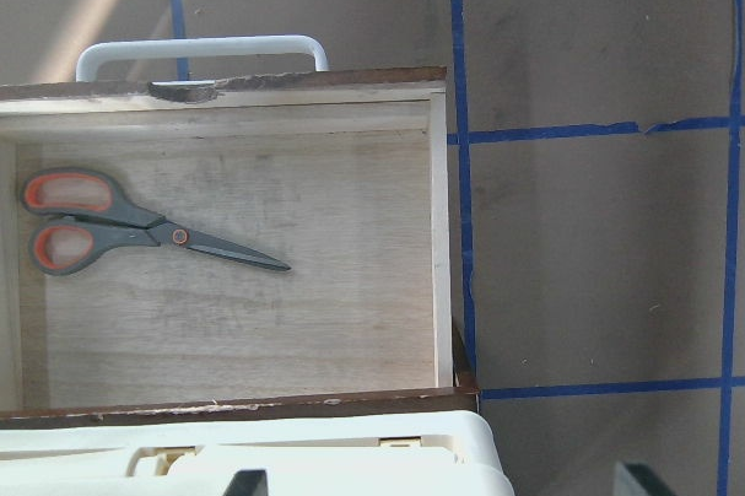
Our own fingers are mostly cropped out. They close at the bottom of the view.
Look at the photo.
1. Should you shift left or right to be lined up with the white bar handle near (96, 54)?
left
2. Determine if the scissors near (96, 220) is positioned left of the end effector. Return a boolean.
true
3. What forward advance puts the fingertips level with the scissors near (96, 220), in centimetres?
24.3 centimetres
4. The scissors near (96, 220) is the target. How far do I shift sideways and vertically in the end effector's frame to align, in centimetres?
22.3 centimetres to the left and 6.8 centimetres up
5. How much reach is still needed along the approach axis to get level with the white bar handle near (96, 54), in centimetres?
22.1 centimetres
